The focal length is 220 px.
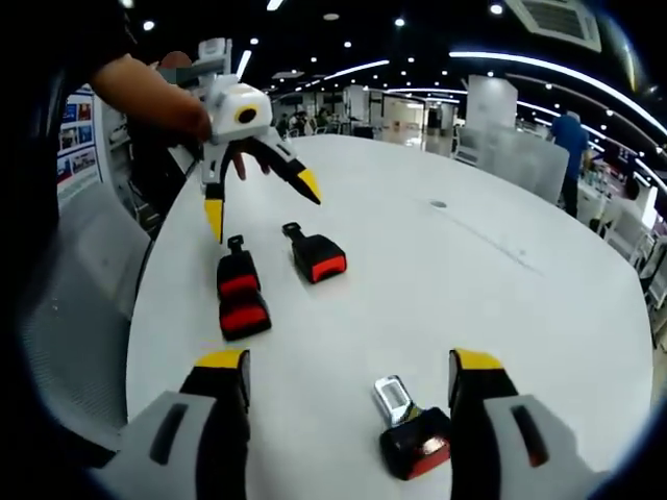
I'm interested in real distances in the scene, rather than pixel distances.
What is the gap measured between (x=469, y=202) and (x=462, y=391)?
0.525 m

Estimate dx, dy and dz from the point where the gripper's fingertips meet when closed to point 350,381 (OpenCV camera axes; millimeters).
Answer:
(4, 43, 36)

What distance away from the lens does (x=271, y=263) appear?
0.288 metres

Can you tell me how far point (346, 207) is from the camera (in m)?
0.424

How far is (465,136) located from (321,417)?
3.130 meters

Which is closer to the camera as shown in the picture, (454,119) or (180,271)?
(180,271)

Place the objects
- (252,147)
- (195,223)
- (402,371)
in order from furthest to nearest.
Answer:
1. (195,223)
2. (252,147)
3. (402,371)

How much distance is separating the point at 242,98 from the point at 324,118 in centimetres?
596.4

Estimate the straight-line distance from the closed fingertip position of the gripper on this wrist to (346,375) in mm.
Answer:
56

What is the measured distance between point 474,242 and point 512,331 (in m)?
0.185

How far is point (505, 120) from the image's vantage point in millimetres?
2587

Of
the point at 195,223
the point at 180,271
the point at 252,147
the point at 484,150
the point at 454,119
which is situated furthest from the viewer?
the point at 454,119

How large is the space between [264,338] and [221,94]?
27.0cm

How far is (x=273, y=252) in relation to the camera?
0.307 metres

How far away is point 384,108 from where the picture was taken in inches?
203.19

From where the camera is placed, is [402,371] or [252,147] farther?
[252,147]

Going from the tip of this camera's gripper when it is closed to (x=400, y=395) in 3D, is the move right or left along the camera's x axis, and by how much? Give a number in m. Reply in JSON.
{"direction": "right", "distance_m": 0.042}

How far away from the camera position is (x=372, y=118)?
5389mm

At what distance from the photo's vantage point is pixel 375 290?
248 mm

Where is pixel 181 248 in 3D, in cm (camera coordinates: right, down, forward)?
(-29.0, -1.4, 32.4)

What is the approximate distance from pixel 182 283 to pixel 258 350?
6.68 inches

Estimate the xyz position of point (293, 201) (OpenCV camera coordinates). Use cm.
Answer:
(-10.3, -11.8, 45.6)

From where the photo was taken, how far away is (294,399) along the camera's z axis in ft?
0.483

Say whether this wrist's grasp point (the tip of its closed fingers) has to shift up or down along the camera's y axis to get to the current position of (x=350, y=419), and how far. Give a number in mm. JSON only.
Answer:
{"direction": "down", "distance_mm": 63}

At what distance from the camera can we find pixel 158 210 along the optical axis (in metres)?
0.957

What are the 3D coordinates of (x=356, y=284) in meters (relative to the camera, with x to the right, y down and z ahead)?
(0.018, 0.034, 0.255)

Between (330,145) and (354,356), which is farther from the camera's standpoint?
(330,145)
